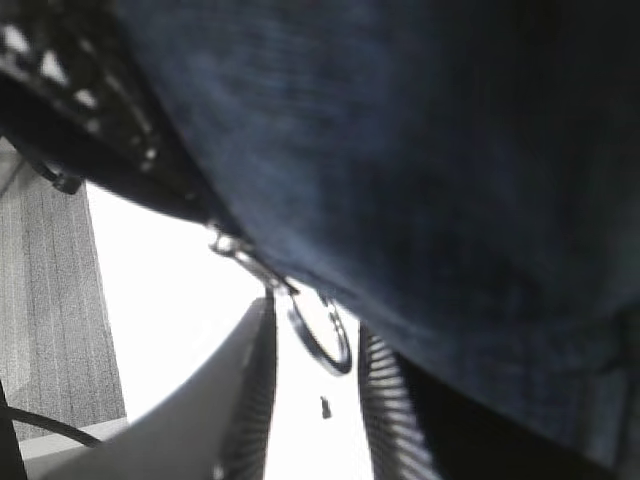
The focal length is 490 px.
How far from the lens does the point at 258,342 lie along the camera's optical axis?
0.10m

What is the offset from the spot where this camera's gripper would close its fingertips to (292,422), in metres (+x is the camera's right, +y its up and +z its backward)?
(-0.009, -0.042, -0.046)

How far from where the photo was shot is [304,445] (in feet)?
0.53

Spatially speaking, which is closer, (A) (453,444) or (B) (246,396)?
(A) (453,444)

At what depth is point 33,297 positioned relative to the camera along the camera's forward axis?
143.7 centimetres

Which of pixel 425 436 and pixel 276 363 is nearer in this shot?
pixel 425 436

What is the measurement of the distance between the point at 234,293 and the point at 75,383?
1.23 metres

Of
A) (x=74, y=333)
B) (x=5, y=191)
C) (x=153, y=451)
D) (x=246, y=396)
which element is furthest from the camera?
(x=5, y=191)

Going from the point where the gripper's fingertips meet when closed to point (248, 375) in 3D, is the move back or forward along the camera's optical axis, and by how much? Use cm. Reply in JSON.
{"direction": "back", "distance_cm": 3.5}

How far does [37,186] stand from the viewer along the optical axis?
1.67 m

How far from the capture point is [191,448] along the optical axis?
62 millimetres

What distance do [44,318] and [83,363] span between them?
0.24 m

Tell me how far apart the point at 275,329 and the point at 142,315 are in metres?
0.12

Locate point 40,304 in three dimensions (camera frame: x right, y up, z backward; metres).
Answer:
(-0.803, -0.236, -1.410)

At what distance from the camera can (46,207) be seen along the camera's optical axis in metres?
1.59

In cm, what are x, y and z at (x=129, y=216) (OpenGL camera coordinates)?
(-9.7, 0.3, -24.8)

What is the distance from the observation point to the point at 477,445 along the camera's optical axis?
0.06 meters

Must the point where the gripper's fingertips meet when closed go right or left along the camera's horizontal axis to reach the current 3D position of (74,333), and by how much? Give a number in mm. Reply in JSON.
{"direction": "left", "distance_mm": 648}

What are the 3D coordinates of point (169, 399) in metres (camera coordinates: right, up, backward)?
(-0.024, -0.028, -0.077)

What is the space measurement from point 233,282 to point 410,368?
130 mm

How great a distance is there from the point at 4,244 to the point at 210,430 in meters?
1.85

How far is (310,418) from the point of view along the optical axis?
6.48 inches

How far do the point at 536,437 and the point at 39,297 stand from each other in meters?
1.61

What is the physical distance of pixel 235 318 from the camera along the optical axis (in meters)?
0.19

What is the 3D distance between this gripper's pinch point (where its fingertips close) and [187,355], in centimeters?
9.6

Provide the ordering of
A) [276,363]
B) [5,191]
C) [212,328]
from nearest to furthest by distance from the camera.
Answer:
[276,363] < [212,328] < [5,191]

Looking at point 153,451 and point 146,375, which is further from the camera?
point 146,375
